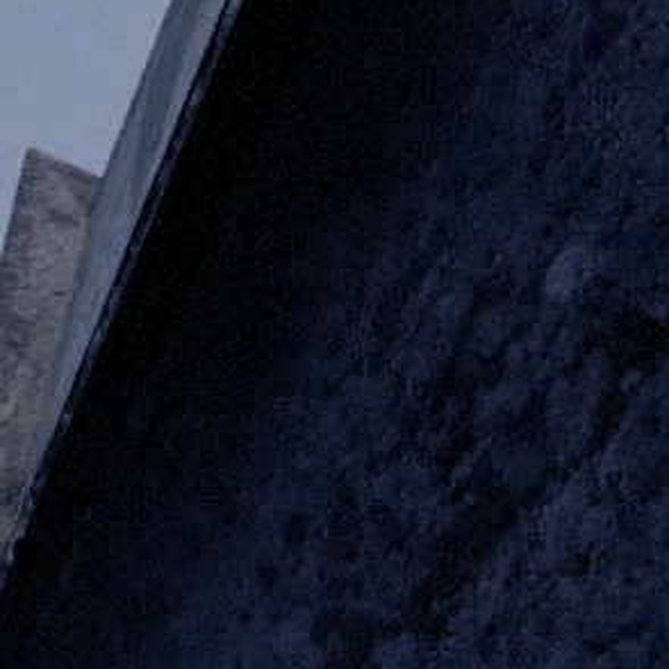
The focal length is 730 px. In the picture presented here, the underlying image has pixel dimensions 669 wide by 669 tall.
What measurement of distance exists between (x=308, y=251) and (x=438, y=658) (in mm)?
1532

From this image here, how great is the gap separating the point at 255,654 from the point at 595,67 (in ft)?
8.80

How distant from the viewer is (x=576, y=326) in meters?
2.33

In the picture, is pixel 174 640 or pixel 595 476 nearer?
pixel 595 476

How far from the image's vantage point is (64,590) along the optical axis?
4.00 metres

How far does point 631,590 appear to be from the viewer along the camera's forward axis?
2.40 meters

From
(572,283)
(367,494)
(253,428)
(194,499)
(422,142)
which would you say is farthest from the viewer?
(194,499)

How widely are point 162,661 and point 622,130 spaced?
3072 millimetres

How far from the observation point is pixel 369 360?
2.76 m

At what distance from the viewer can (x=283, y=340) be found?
2970mm

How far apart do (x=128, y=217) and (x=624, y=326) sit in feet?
11.2

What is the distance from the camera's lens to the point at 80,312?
5.69m

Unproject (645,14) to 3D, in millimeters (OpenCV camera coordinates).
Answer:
(920, -949, 2036)

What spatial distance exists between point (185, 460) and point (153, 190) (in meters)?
1.42

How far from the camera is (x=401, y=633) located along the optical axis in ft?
9.49

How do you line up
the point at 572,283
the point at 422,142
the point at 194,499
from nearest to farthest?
the point at 572,283
the point at 422,142
the point at 194,499

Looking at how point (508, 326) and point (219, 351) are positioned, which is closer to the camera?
point (508, 326)

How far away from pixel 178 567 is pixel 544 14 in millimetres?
2789

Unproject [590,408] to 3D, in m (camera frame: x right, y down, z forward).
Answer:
(0.80, 0.21, 2.36)

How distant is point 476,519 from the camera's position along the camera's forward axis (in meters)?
2.64

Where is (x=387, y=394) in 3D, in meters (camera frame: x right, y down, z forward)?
(0.19, 0.20, 2.75)

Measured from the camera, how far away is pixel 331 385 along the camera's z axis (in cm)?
288

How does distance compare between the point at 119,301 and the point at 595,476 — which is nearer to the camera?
the point at 595,476
